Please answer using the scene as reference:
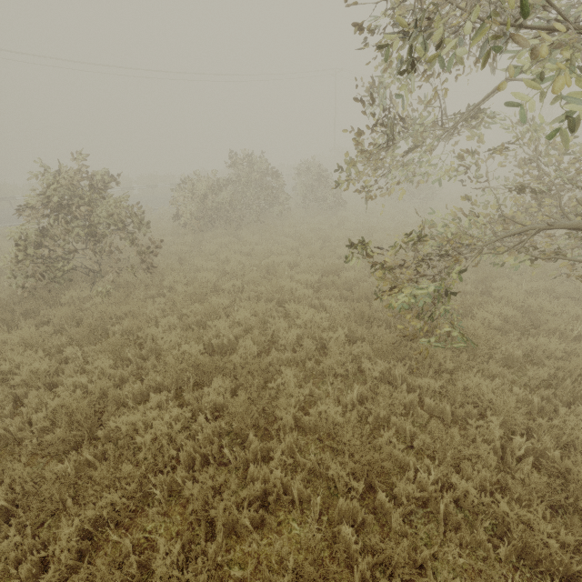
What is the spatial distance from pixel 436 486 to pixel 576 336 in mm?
5273

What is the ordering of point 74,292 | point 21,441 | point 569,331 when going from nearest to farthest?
point 21,441
point 569,331
point 74,292

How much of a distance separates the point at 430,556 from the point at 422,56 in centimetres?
464

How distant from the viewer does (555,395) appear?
4727 mm

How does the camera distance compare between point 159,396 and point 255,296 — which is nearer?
point 159,396

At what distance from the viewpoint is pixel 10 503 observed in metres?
3.45

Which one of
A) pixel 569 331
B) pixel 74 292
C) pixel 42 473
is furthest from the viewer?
pixel 74 292

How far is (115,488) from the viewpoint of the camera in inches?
130

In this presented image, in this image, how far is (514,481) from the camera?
3.39m

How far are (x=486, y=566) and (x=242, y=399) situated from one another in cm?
317

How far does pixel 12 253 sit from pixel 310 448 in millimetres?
8872

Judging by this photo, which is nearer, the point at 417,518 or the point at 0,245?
the point at 417,518

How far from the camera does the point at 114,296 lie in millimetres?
7758

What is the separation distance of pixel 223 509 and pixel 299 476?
3.02 ft

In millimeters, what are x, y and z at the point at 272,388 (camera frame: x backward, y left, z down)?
(-5199, 333, 1747)

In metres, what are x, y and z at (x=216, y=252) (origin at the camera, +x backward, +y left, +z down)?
(-11.31, 2.88, -1.50)

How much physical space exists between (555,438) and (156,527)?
5246 millimetres

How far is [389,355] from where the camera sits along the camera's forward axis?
17.8 ft

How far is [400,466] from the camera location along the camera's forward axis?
3873 mm

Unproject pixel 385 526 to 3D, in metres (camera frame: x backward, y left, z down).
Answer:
(-3.28, -1.06, 2.65)

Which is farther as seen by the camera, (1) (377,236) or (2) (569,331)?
(1) (377,236)

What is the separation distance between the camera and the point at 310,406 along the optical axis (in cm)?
483

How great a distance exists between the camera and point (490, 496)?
3.52 m
